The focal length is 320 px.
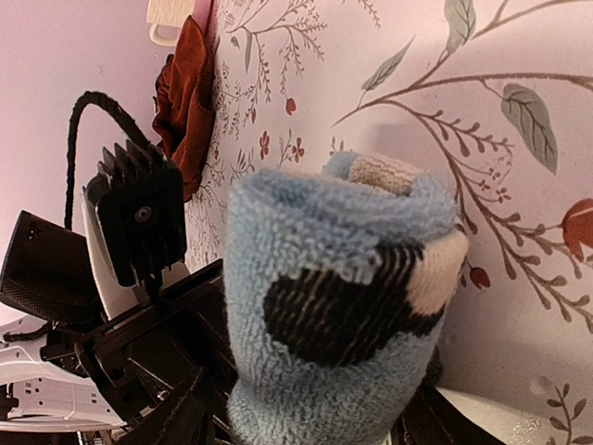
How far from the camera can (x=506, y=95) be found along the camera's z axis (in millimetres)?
61

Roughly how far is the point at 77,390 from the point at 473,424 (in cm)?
49.0

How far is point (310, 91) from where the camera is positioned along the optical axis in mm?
141

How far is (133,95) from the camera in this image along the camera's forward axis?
52.0 centimetres

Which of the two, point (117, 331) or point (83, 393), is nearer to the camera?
point (117, 331)

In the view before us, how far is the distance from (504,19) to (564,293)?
0.07 m

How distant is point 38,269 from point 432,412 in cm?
20.2

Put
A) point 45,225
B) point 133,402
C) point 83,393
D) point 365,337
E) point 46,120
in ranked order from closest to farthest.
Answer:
point 365,337
point 133,402
point 45,225
point 83,393
point 46,120

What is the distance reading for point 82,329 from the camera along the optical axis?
17.1 centimetres

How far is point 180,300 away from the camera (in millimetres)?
145

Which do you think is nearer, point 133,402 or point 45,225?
point 133,402

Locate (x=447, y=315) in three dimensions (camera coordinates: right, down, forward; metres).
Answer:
(0.042, 0.027, 0.080)

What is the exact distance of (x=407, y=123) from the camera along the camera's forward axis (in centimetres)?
9.1

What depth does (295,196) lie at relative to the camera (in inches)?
2.18

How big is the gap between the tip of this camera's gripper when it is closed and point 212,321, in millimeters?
56

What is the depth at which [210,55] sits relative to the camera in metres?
0.34

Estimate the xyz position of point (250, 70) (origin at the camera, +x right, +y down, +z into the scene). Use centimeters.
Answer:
(-3.5, -11.1, 21.5)

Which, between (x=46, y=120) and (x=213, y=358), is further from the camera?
(x=46, y=120)

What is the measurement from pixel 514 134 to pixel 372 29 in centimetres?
6.9

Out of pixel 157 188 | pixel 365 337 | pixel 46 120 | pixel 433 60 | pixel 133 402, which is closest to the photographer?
pixel 365 337

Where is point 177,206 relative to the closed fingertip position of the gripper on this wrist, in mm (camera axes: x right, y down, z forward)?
(-48, -58, 23)

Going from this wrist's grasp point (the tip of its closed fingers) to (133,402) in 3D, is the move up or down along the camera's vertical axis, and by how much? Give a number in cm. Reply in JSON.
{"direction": "down", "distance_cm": 3.8}

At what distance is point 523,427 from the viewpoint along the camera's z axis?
0.175 feet

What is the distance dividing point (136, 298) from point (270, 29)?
18.4 centimetres

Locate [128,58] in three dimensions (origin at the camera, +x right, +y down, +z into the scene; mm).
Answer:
(-328, -312, 494)

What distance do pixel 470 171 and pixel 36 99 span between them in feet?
2.22

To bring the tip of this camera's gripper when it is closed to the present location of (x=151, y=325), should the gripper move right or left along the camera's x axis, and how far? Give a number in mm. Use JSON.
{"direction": "left", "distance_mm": 67}
